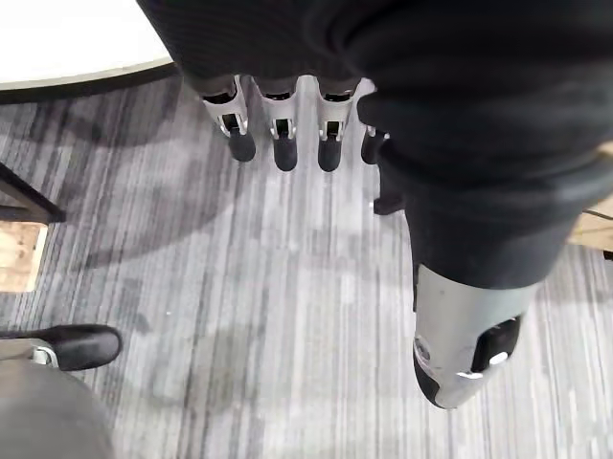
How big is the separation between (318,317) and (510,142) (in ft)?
2.20

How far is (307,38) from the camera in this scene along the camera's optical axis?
66 millimetres

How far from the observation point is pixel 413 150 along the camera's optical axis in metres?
0.06

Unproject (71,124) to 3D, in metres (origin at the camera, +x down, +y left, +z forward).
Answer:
(-0.219, 0.469, 0.558)

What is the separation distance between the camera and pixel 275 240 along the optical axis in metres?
0.68

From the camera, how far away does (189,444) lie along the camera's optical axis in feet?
1.76

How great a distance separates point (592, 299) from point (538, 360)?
477mm

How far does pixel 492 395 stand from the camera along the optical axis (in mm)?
872

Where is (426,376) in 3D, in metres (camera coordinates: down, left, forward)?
(0.052, -0.042, 0.108)

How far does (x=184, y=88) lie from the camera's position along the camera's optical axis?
66.2 centimetres

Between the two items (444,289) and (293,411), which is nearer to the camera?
(444,289)

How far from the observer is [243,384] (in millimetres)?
594

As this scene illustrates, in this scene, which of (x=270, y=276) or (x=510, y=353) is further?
(x=270, y=276)

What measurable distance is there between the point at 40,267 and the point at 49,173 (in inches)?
6.76

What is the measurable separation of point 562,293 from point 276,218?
115.8 centimetres

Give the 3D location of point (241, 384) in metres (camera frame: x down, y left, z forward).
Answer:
(0.301, 0.148, 0.593)

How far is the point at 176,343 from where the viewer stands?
0.56m

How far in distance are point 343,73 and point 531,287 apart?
7.8 cm

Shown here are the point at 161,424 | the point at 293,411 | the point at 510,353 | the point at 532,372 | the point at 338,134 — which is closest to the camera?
the point at 510,353

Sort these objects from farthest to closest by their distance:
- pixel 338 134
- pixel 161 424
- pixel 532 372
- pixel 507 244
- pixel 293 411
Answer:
1. pixel 532 372
2. pixel 293 411
3. pixel 161 424
4. pixel 338 134
5. pixel 507 244

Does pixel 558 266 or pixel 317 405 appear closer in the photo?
pixel 317 405

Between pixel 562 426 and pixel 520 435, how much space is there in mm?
257

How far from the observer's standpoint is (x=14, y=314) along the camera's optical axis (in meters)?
0.47
